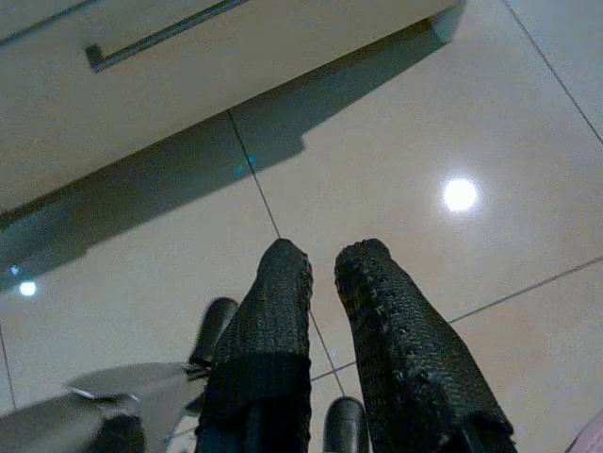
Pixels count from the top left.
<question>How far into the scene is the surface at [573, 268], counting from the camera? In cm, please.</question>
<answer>60.8 cm</answer>
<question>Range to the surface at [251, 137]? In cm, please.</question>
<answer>71.2 cm</answer>
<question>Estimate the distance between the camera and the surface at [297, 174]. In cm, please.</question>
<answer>68.5 cm</answer>
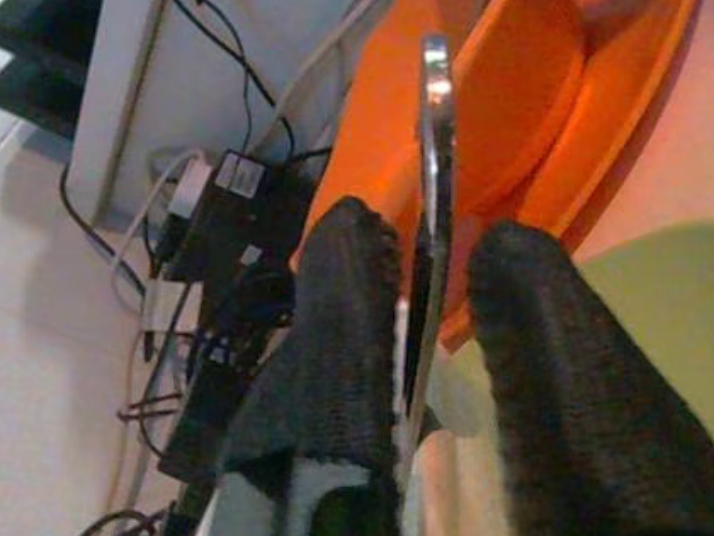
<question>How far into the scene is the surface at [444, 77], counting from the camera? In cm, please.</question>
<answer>7.8 cm</answer>
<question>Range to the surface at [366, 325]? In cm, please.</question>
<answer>7.3 cm</answer>
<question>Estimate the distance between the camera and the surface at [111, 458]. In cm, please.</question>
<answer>63.3 cm</answer>
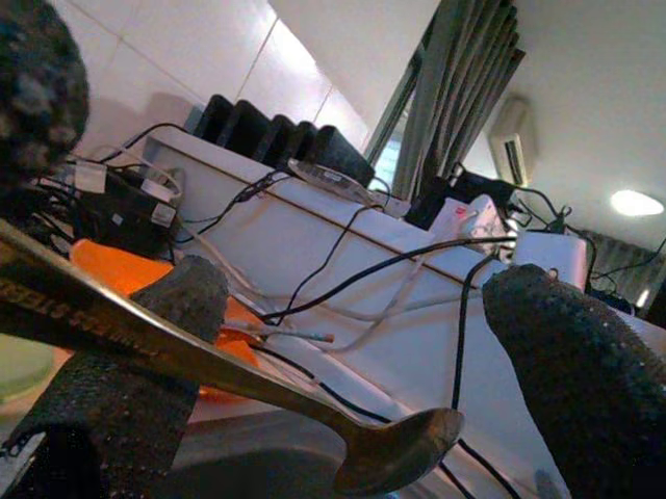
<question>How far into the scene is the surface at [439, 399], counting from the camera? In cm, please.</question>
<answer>44.6 cm</answer>
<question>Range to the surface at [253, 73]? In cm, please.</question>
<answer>97.1 cm</answer>
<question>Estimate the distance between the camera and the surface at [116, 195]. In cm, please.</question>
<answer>64.8 cm</answer>
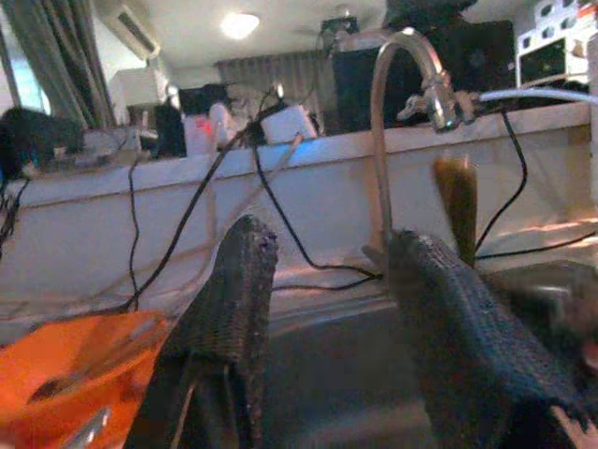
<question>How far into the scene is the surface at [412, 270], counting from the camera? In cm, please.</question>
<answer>8.6 cm</answer>
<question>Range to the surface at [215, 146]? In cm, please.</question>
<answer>54.0 cm</answer>
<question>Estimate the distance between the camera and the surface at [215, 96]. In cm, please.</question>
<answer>55.7 cm</answer>
